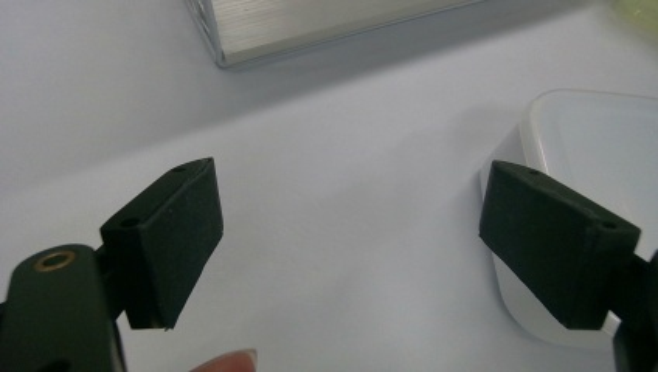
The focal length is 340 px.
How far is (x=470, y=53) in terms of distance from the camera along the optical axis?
0.28m

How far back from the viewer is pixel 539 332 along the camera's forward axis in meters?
0.17

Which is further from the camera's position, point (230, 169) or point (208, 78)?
point (208, 78)

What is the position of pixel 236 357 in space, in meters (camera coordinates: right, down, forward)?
(-0.044, 0.082, 0.161)

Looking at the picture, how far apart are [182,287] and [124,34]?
0.819 feet

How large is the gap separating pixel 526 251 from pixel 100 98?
25.7cm

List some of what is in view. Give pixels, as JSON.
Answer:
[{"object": "clear container", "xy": [596, 146]}]

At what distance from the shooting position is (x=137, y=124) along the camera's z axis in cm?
21.7

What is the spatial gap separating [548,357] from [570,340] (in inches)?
0.59

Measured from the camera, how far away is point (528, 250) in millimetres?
88

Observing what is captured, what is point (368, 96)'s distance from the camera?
247 millimetres

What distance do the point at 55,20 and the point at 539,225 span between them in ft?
1.10

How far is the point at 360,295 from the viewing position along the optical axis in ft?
0.59

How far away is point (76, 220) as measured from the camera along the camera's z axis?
0.604ft

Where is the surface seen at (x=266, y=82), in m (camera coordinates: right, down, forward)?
(-0.046, -0.075, 0.243)

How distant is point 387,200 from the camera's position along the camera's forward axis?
0.684 feet

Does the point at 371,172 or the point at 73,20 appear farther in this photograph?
the point at 73,20
